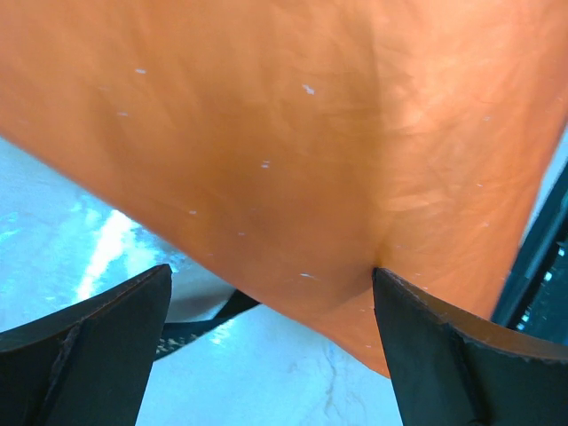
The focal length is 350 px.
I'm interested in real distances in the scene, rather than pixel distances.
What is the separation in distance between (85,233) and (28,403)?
0.493ft

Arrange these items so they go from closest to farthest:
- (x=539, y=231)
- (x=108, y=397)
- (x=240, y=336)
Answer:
1. (x=108, y=397)
2. (x=240, y=336)
3. (x=539, y=231)

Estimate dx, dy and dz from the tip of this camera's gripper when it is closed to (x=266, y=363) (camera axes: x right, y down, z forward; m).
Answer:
(-0.008, 0.081, 0.099)

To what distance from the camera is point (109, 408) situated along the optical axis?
9.6 cm

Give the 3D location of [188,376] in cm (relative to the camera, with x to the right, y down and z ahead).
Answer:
(-6.9, 10.9, 23.3)

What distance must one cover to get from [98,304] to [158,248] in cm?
11.6

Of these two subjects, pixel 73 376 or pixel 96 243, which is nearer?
pixel 73 376

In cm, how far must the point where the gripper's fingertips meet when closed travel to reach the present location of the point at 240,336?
11.0

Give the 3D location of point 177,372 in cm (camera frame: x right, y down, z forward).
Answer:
(-7.5, 10.5, 23.1)

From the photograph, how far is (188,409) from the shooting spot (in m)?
0.238

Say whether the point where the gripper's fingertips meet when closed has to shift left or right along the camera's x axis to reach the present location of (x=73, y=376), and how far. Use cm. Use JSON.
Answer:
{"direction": "left", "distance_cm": 4.2}

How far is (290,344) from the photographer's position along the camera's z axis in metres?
0.249

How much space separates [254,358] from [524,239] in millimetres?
242

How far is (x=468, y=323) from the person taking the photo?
0.282 feet

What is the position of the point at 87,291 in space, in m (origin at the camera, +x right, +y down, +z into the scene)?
(-0.121, 0.045, 0.205)

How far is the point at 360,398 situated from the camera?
27.7cm

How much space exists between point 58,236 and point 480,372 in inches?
8.37

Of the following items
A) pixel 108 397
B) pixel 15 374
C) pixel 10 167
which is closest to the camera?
pixel 15 374

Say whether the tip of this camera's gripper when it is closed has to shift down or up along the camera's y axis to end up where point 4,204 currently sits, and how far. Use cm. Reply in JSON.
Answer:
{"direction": "up", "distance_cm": 3.0}

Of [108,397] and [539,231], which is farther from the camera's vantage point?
[539,231]

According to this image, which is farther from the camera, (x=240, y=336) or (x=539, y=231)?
(x=539, y=231)

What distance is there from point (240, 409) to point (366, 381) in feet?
0.328

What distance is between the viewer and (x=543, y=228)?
293 millimetres

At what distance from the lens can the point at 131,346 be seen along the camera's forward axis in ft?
0.358

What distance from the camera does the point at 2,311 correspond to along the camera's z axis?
0.195m

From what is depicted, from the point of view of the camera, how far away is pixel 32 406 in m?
0.067

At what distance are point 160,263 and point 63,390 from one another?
0.140m
